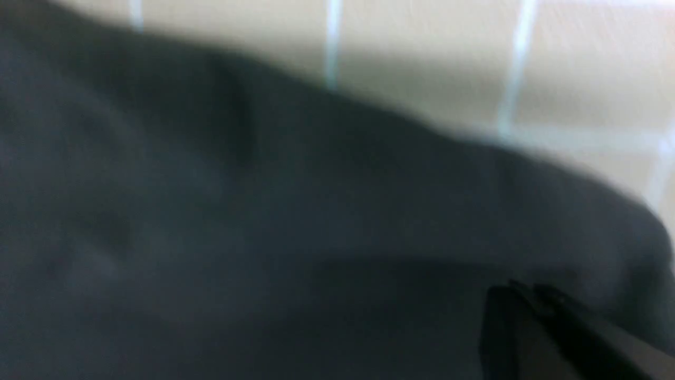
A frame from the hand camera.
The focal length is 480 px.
the surface at column 605, row 150 z-depth	127 mm
the surface at column 644, row 54 z-depth	118 mm
camera-to-surface at column 302, row 28 distance	115 mm
depth to the surface at column 402, row 19	114 mm
the surface at column 645, row 130 depth	125 mm
sensor-to-surface at column 645, row 132 distance	126 mm
viewer distance to the surface at column 634, row 63	119 mm
